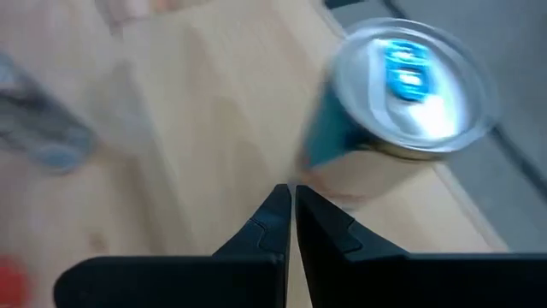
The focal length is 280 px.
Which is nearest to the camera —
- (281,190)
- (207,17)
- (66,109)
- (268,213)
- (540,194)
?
(268,213)

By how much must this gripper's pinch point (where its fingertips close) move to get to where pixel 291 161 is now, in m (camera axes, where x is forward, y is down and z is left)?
(0.109, -0.011, -0.005)

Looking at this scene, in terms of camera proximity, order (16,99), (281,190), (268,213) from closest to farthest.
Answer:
(268,213)
(281,190)
(16,99)

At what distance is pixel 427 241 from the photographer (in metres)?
0.199

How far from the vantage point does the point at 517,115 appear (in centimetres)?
137.1

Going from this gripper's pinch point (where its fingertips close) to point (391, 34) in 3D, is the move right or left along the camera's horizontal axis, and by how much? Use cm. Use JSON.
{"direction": "right", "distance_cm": 4.2}

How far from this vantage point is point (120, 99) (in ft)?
0.929

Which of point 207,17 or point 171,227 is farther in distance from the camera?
point 207,17

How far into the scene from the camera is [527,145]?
129.9 centimetres

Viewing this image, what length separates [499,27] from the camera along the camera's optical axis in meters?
1.629

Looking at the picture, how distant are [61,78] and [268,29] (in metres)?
0.223

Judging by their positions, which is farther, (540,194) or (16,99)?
(540,194)

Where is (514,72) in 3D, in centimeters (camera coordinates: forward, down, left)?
(149.0, -43.0, -131.3)

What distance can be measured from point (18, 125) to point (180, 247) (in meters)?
0.142

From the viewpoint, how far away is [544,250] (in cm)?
109.4

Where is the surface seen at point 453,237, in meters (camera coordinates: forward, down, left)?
(0.202, 0.063, -0.133)

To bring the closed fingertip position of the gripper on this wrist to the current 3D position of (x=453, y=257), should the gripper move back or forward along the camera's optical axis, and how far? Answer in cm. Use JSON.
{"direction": "back", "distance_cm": 7.3}

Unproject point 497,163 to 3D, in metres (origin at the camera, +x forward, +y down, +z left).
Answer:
(1.247, 0.055, -1.021)

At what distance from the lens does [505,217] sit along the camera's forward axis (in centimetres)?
114.1

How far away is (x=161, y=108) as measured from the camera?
0.758ft

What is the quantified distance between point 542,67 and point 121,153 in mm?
2104

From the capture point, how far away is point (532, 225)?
1134 millimetres

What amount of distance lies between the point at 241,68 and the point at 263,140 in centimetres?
7.5

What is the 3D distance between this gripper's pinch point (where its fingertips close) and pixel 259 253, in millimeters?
52

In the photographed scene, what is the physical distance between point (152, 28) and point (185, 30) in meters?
0.031

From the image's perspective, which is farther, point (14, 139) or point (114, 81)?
point (114, 81)

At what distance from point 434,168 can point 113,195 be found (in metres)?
0.273
